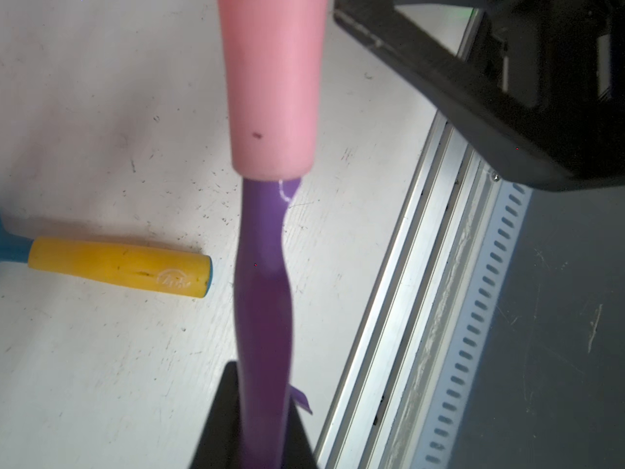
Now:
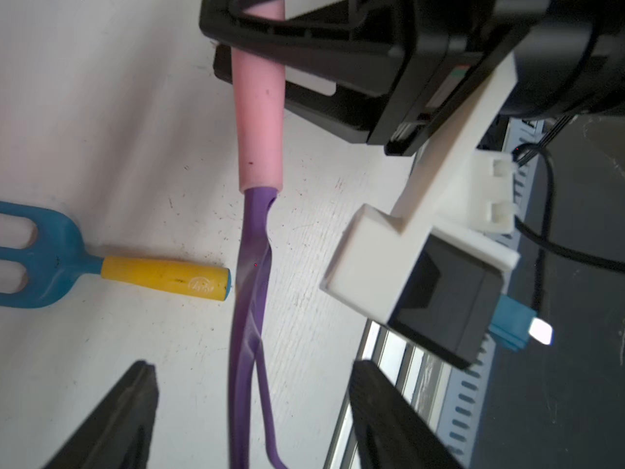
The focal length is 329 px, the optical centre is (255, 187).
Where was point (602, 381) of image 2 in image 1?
[571, 369]
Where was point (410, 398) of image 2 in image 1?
[400, 397]
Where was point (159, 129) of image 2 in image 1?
[118, 60]
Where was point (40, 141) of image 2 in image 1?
out of view
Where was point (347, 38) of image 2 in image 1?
moved
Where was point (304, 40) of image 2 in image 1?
moved
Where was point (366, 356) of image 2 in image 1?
[360, 354]
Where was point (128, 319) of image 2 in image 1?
[70, 319]
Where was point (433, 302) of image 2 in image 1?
moved
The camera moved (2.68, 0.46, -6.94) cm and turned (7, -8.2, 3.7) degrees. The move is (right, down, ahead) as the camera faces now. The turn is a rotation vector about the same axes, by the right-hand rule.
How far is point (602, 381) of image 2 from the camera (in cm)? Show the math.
In image 1: (571, 369)
Lens distortion: small, but non-square pixels can throw off triangulation
Estimated depth ≈ 33.6 cm
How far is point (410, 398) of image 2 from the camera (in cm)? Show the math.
In image 1: (400, 397)
Lens distortion: small, but non-square pixels can throw off triangulation
Estimated depth ≈ 30.5 cm
